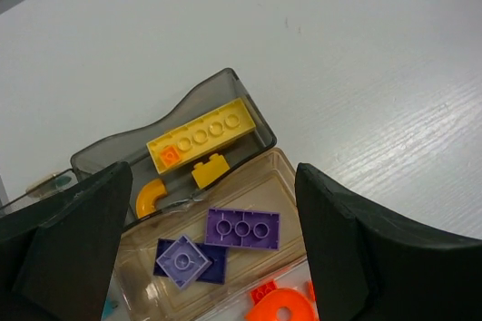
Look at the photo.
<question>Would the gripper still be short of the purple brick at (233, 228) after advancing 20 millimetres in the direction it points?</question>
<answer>Yes</answer>
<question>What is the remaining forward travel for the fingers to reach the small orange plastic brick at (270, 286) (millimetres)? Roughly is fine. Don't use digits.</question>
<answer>Six millimetres</answer>
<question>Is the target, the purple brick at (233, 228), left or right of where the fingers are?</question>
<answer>Right</answer>
